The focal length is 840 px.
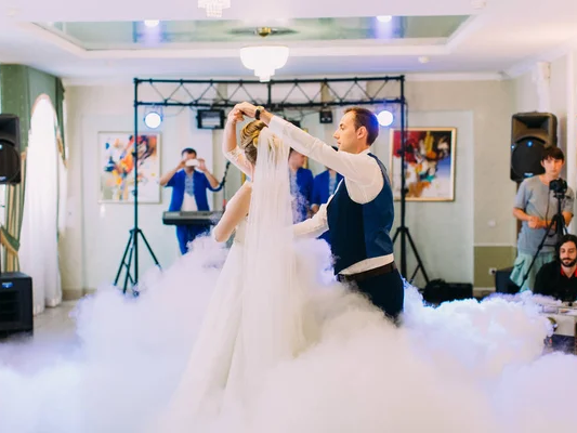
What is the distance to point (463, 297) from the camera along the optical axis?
348 inches

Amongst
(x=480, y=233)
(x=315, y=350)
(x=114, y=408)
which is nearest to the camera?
(x=315, y=350)

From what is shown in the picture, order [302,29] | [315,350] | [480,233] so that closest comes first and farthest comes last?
[315,350] → [302,29] → [480,233]

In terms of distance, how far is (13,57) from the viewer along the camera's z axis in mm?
7906

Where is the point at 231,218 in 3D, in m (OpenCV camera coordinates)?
(-0.27, 0.01, 3.90)

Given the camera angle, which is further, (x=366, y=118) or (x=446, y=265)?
(x=446, y=265)

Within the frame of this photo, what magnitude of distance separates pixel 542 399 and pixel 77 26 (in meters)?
5.21

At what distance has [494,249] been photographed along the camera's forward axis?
9.59 m

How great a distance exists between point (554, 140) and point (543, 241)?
1.20 meters

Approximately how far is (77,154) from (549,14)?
5846mm

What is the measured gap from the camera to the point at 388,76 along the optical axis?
9328 millimetres

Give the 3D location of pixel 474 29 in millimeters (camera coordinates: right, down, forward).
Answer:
(1451, -1455, 6538)

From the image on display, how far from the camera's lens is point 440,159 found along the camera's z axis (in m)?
9.61

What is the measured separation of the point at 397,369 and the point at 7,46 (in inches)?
200

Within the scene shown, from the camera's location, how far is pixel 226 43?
8135 millimetres

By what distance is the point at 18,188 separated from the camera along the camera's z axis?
8.35 meters

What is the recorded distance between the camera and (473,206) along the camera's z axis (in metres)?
9.58

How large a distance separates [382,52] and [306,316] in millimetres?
4682

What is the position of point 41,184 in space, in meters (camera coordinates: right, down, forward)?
(-2.62, -0.34, 8.97)

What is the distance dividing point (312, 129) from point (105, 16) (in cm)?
408

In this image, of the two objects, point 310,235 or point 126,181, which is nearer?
point 310,235

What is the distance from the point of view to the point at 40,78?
8.84 metres

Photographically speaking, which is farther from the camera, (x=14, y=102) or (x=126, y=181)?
(x=126, y=181)
